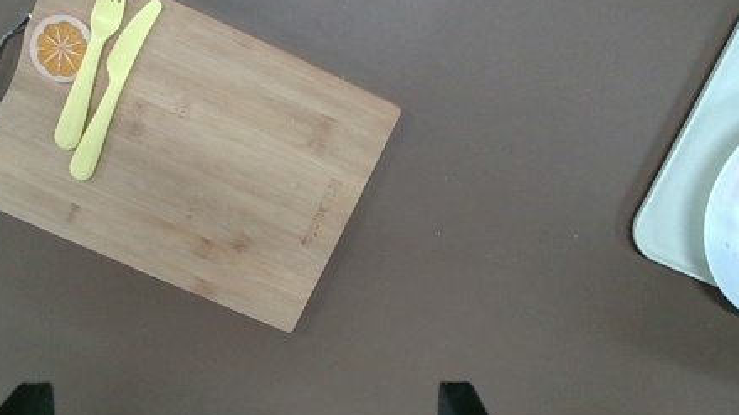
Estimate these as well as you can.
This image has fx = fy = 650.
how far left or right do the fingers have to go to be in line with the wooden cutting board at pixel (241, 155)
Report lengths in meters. 0.034 to the left
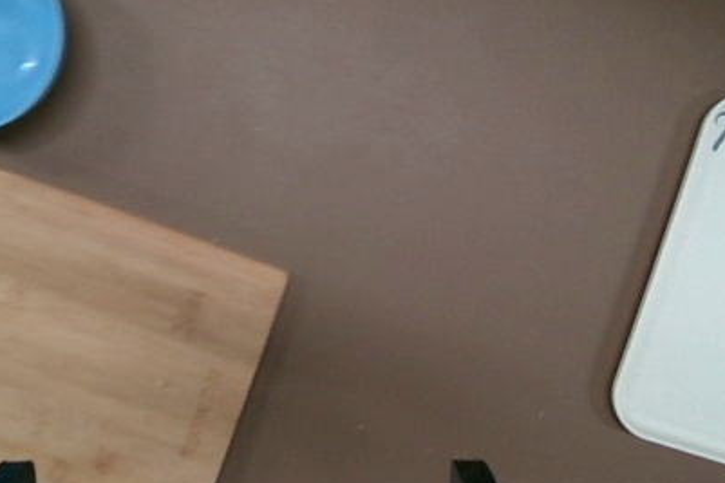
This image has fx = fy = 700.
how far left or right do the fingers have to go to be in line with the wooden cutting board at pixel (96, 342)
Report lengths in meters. 0.129 to the left
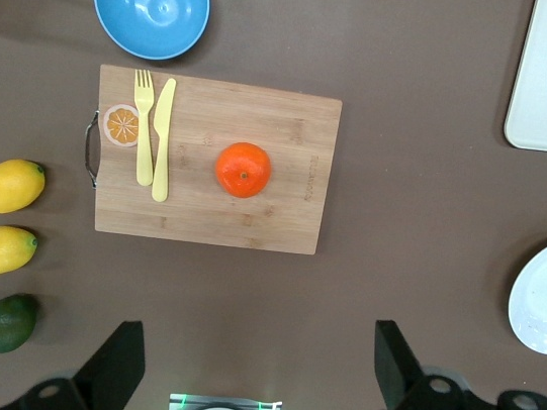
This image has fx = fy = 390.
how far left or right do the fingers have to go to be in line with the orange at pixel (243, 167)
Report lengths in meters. 0.045 to the left
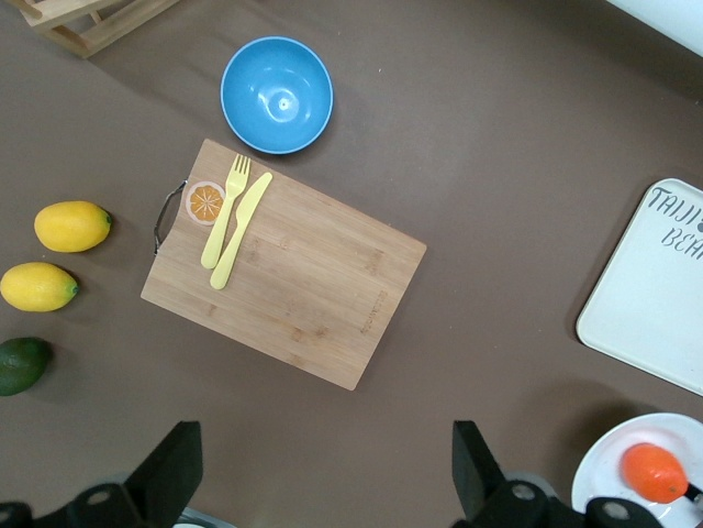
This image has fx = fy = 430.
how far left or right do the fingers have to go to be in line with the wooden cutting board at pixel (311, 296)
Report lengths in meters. 0.051 to the left
